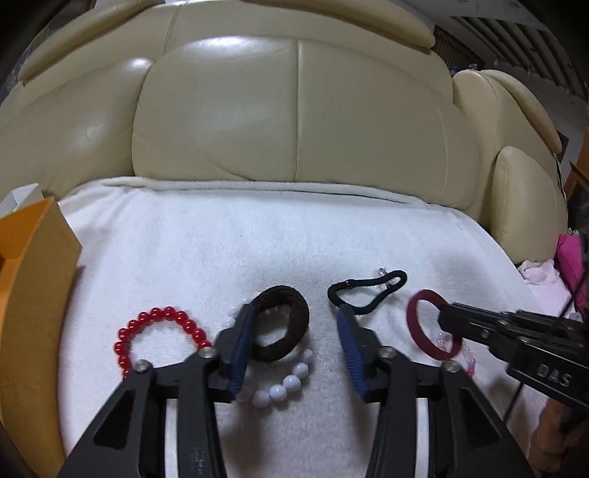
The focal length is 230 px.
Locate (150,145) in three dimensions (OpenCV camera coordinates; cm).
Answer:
(-20.1, -14.9, 24.2)

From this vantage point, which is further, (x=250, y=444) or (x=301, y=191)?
(x=301, y=191)

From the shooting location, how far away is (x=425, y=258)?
21.7cm

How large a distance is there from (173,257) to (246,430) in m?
0.14

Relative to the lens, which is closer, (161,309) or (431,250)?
(161,309)

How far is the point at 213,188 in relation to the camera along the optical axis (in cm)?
25.5

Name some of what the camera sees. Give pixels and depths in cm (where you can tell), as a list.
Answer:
- black hair tie (368,294)
- white towel (258,239): 19.7 cm
- white bead bracelet (284,390)
- open orange box (33,276)
- red bead bracelet (158,333)
- brown hair tie (295,313)

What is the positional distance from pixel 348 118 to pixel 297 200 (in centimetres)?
13.5

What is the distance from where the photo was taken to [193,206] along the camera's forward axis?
0.22m

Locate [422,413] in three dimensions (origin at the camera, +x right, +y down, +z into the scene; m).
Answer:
(0.083, 0.104, 0.100)

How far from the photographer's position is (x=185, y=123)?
23.5 centimetres

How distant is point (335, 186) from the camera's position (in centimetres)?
28.1

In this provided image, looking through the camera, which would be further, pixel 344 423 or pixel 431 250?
pixel 431 250

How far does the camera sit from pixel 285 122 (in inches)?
9.56

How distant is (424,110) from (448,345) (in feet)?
1.19

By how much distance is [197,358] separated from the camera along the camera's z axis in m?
0.07

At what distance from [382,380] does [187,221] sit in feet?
0.67

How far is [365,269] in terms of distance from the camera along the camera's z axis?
0.19 meters
